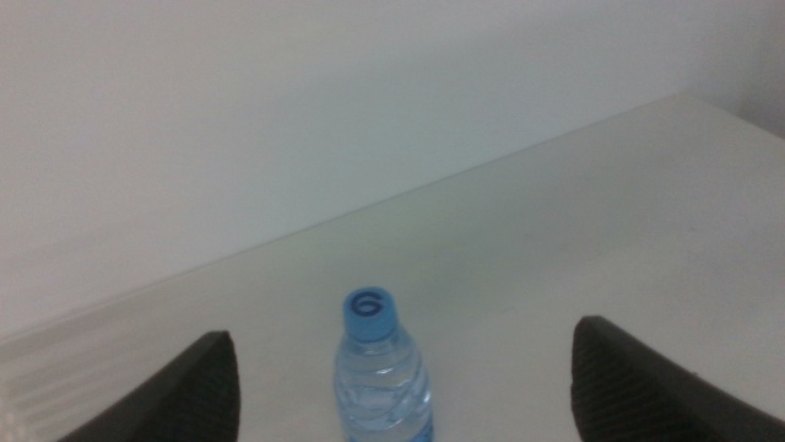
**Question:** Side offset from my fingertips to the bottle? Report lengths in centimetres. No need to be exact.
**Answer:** Left by 1cm.

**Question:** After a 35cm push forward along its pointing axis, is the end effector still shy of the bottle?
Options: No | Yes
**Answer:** No

